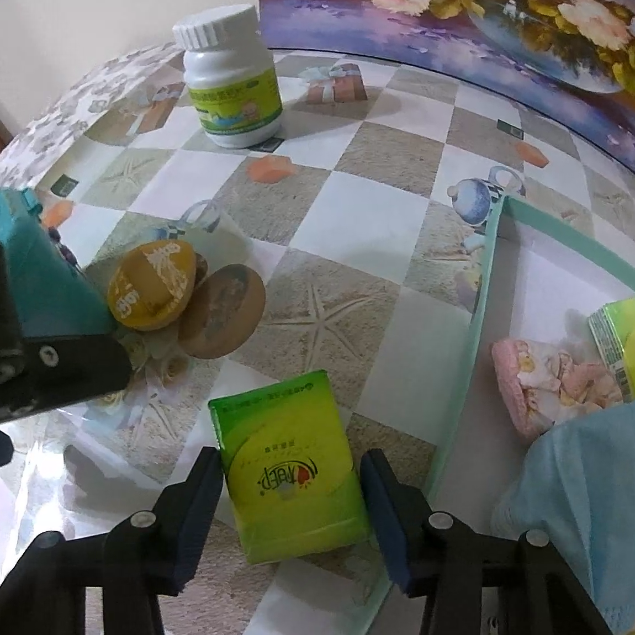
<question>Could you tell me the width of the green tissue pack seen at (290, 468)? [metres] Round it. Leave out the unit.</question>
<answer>0.05</answer>
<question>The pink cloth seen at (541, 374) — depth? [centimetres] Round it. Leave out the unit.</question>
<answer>11</answer>
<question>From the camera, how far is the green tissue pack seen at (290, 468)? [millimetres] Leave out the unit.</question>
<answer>112</answer>
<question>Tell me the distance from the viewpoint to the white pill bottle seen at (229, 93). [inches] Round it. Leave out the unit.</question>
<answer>6</answer>
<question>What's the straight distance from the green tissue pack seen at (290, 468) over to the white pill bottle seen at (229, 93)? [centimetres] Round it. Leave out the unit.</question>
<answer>21</answer>
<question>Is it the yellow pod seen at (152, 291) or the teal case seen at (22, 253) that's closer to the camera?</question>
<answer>teal case</answer>
